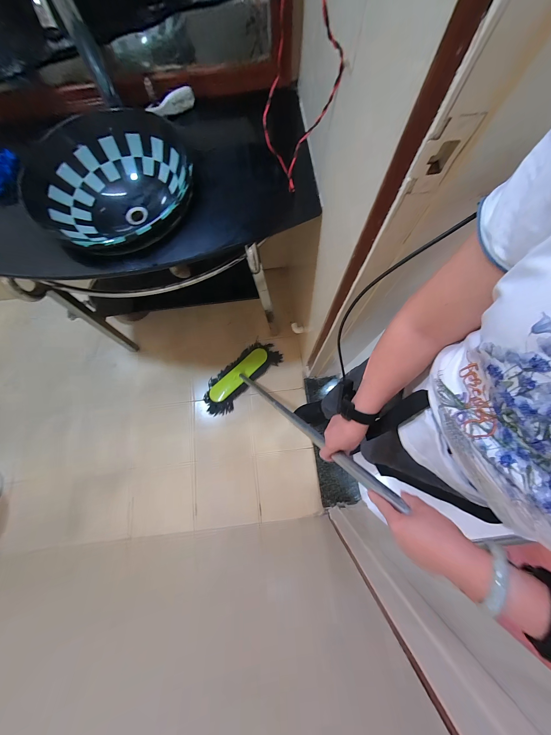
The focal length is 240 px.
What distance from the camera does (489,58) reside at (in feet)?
0.573

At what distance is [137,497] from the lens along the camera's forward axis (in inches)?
44.91

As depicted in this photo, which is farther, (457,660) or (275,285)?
(275,285)

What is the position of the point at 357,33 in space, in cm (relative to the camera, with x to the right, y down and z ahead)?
(11.3, -46.3, 32.7)

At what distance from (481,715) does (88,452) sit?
1453mm

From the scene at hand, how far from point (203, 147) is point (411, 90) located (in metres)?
0.595

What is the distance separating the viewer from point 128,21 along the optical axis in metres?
0.520

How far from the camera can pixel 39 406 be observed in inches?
48.75

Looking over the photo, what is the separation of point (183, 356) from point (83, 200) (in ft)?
2.437

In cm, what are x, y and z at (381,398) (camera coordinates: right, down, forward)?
(17.6, 5.2, 39.2)

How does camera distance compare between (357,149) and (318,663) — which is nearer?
(357,149)

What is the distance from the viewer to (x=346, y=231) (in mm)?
664

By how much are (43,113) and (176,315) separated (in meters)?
0.728

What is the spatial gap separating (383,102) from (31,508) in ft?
6.277

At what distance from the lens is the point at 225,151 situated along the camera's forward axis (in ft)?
2.453

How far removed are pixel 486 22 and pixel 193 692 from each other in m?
1.108

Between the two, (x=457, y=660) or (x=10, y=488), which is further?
(x=10, y=488)

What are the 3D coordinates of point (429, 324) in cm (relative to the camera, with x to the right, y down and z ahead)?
(19.3, -5.5, 29.7)

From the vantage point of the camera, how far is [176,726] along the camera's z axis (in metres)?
0.478

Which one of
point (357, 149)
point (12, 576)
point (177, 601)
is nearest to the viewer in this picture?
point (357, 149)

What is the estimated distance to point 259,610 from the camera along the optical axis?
0.757 meters

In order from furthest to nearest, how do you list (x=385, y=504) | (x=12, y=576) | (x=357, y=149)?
(x=12, y=576)
(x=357, y=149)
(x=385, y=504)

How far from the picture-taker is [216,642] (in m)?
0.683
